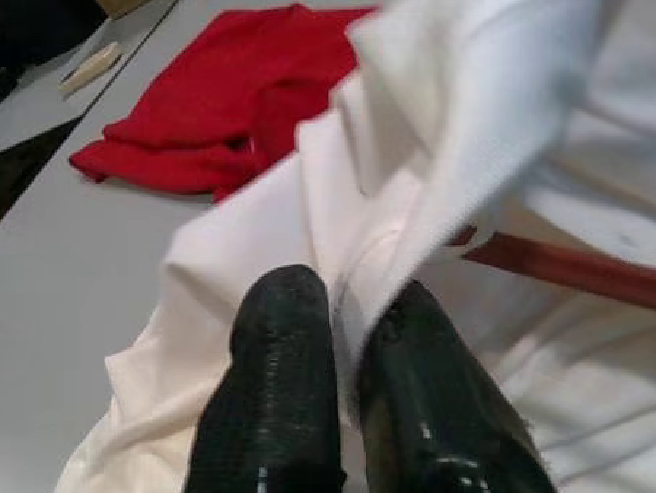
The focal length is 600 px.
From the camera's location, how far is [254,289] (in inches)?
3.20

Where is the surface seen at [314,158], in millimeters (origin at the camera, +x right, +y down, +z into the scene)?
(-4, -21, 143)

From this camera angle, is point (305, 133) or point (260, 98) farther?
point (260, 98)

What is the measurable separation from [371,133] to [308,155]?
0.02 metres

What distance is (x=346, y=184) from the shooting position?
132 mm

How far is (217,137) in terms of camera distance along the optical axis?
39.8 centimetres

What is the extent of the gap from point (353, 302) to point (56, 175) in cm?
67.5

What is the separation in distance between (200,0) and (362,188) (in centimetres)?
78.7

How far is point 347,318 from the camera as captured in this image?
0.264 ft

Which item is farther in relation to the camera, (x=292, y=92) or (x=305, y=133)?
(x=292, y=92)

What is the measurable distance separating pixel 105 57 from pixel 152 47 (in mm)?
92

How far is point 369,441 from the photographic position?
0.226ft

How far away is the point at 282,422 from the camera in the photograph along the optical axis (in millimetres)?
61

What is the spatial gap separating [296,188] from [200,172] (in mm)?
280

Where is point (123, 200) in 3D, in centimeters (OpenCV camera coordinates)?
(-17.9, -4.0, 50.7)

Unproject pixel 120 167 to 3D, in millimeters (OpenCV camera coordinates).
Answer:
(-187, -72, 524)

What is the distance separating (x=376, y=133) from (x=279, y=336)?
0.07 m

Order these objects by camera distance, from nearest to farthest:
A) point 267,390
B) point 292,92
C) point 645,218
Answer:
point 267,390
point 645,218
point 292,92

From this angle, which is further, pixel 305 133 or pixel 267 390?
pixel 305 133

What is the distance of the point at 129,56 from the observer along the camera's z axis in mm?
836

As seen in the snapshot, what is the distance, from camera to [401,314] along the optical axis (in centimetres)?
7.4

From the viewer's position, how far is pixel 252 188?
0.518 feet

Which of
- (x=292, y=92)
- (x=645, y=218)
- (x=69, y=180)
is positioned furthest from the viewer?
(x=69, y=180)
